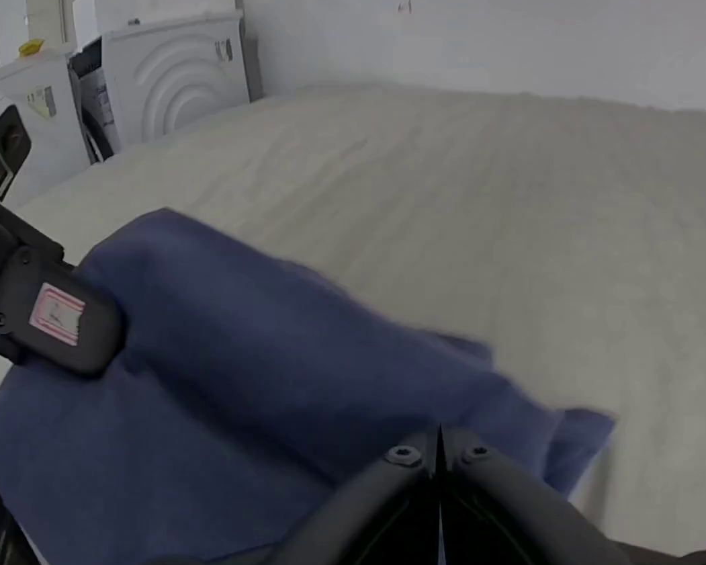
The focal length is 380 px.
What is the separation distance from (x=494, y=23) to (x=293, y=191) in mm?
893

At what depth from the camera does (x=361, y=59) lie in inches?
44.24

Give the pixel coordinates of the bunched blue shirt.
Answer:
(234, 375)

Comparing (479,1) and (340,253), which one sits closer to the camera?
(340,253)

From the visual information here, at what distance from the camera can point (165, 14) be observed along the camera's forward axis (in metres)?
0.928

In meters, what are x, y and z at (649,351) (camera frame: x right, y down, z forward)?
(0.155, 0.040, 0.159)

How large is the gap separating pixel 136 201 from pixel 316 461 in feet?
1.561

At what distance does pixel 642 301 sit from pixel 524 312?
3.11 inches

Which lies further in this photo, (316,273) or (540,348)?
(316,273)

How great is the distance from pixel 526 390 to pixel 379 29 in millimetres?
1212

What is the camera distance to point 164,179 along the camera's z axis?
1.759 ft

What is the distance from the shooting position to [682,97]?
67.9 cm

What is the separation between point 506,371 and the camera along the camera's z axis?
0.570ft

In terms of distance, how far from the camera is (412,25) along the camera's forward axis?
3.206 feet

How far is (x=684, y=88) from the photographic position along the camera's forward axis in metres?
0.663

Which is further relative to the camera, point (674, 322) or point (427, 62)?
point (427, 62)

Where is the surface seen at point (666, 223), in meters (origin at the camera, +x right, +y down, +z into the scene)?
(0.260, -0.049, 0.244)

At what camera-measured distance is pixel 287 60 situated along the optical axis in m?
1.260
